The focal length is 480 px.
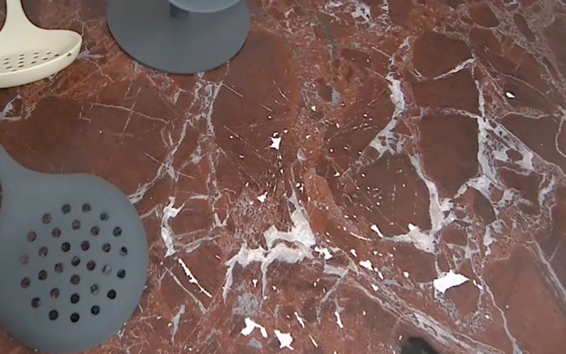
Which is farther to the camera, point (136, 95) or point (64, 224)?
point (136, 95)

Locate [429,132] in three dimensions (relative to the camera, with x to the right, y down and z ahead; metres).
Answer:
(0.126, -0.041, 0.451)

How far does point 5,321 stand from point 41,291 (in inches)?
1.00

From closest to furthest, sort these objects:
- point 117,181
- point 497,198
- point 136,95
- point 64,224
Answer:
point 64,224
point 117,181
point 136,95
point 497,198

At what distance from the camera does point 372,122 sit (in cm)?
44.0

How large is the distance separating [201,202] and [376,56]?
0.230 meters

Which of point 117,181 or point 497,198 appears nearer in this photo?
point 117,181

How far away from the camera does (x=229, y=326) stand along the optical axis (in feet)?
1.095

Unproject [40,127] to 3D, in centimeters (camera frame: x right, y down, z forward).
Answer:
(-19.6, -3.7, 35.7)

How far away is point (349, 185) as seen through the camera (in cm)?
40.7

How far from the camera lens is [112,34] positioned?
41.2cm

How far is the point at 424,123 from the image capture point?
454mm

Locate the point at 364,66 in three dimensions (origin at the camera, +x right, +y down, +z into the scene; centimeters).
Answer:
(7.5, -10.3, 47.0)

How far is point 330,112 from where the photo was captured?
43.4 cm

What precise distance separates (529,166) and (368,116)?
0.143 metres

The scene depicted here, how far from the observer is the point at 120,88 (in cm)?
39.0

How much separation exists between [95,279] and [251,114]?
7.27 inches

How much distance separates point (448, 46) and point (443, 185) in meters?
0.157

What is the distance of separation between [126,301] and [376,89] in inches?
11.19

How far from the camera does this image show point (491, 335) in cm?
38.2

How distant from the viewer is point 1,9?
0.393 m

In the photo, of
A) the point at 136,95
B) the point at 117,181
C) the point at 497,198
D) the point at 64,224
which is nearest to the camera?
the point at 64,224
